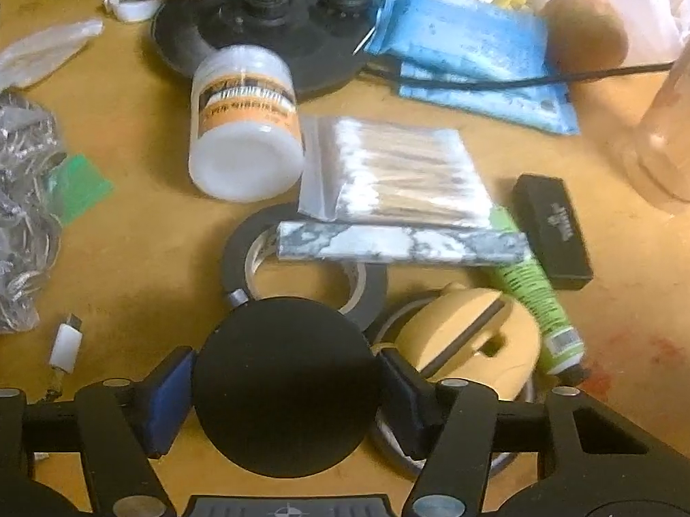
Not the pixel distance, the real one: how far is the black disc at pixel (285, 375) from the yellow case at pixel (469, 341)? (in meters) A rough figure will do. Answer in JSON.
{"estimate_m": 0.08}

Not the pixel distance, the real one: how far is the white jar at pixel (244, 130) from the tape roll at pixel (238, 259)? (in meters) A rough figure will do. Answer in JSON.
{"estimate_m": 0.05}

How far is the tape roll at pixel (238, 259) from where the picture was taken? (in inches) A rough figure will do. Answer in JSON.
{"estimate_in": 8}

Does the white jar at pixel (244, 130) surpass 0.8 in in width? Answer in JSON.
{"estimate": true}

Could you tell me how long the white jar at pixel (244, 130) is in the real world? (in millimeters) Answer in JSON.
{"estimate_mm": 74}

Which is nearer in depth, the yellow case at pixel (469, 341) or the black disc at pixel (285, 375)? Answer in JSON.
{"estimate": "black disc"}

